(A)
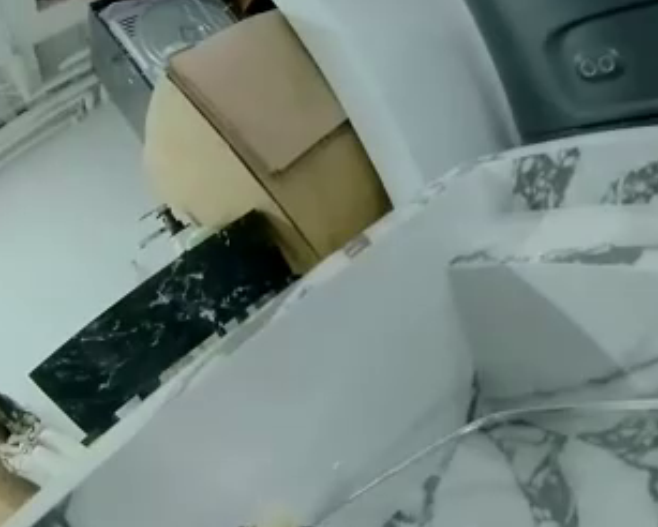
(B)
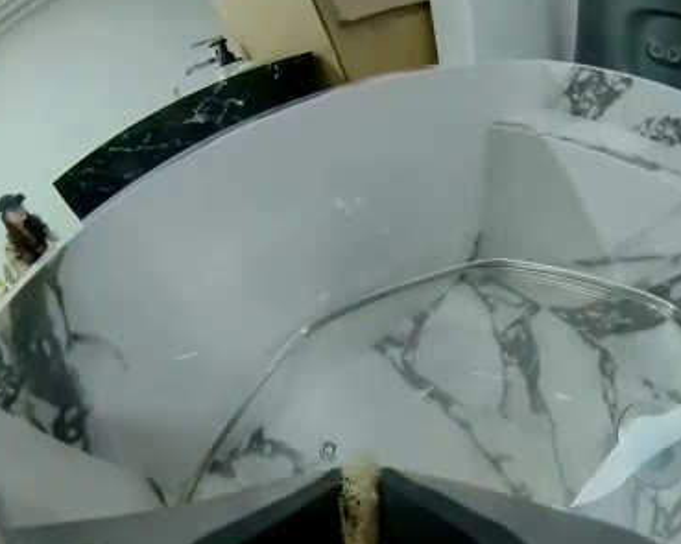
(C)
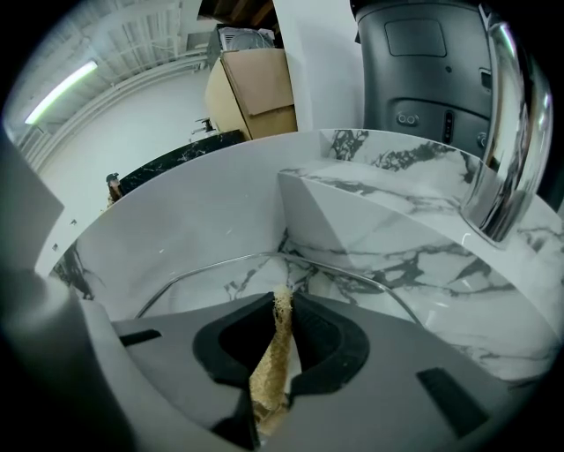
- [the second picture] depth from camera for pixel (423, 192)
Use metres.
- ~0.17 m
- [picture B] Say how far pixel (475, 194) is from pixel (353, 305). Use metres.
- ~0.12 m
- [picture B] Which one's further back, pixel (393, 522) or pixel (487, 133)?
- pixel (487, 133)
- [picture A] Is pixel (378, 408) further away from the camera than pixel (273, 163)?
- no
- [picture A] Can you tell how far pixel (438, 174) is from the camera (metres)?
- ~0.62 m
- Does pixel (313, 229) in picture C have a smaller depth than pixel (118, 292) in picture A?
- yes
